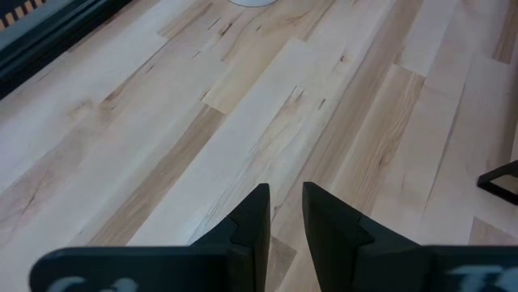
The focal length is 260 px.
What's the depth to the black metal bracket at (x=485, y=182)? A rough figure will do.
Roughly 10 inches
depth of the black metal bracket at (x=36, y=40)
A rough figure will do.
Roughly 12 inches
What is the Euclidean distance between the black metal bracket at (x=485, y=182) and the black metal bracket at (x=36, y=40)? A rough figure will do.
Roughly 20 inches
